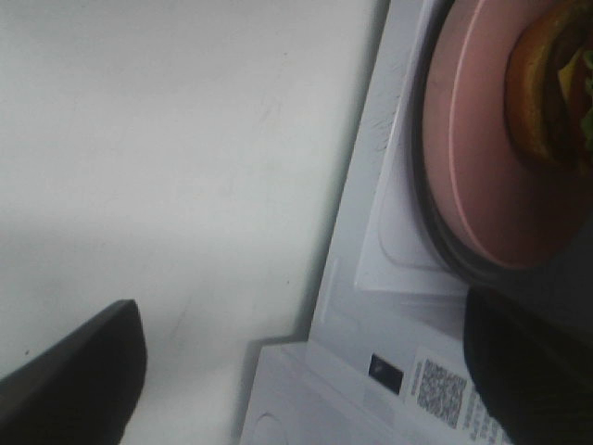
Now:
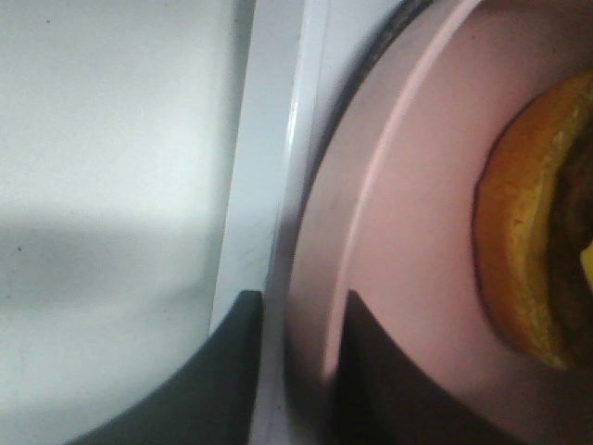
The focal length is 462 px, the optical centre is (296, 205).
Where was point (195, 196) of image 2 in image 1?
[359, 50]
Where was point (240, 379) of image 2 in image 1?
on the gripper
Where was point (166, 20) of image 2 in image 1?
out of view
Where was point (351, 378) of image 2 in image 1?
on the gripper
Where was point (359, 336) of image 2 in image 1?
on the gripper
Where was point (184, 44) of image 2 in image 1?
out of view
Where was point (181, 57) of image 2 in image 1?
out of view
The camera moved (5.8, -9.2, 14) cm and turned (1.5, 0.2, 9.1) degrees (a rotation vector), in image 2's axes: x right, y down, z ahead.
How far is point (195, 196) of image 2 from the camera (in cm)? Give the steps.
In image 1: (359, 50)
Lens distortion: small
With the camera's turn undone = (359, 50) rotated by (-1.5, -0.2, -9.1) degrees = (333, 56)
Shift in y = 56 - 196 = -140 px
Pixels from centre = 56 - 205 = -149 px
Depth = (focal length × move down - pixels from centre × move ahead) / shift = (462 × (-9.2) - (-149) × 14) / (-140) = (-4250.4 - (-2086)) / (-140) = -2164.4 / (-140) = 15.5 cm
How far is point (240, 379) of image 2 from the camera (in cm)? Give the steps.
In image 1: it moves with the camera, so can't triangulate
Depth ≈ 7.9 cm
